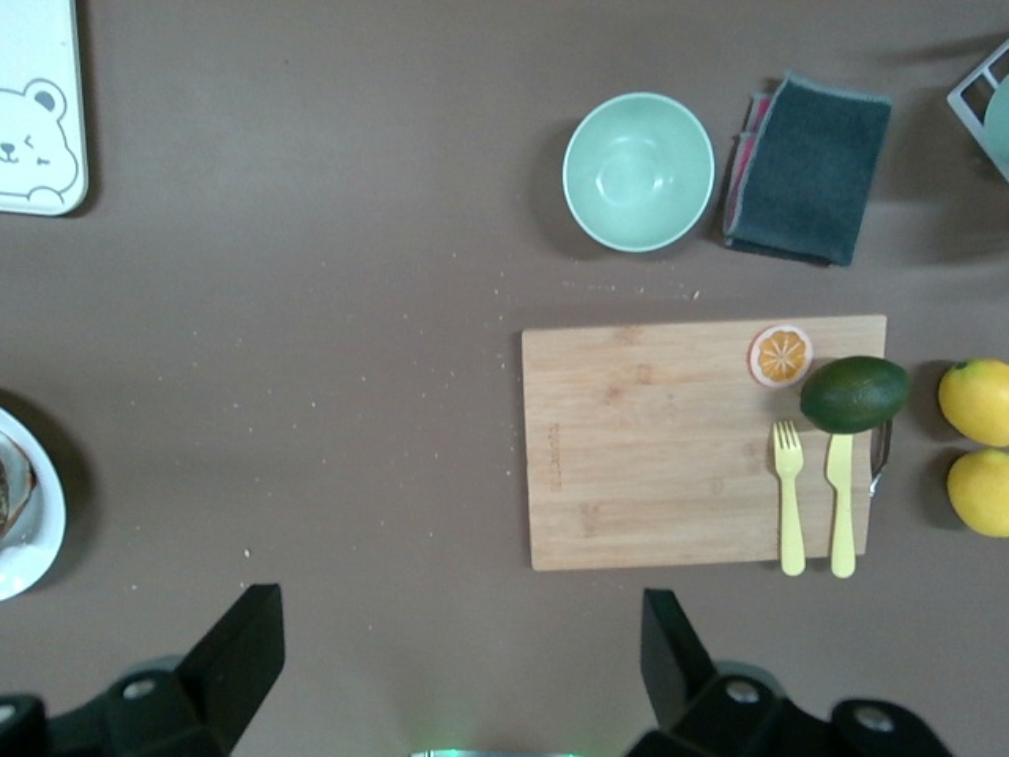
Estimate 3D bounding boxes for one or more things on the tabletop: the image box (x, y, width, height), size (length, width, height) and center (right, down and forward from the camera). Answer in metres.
mint green bowl: [563, 93, 153, 159]; [0.119, 0.114, 0.046]; [0.108, -0.167, 0.506] m

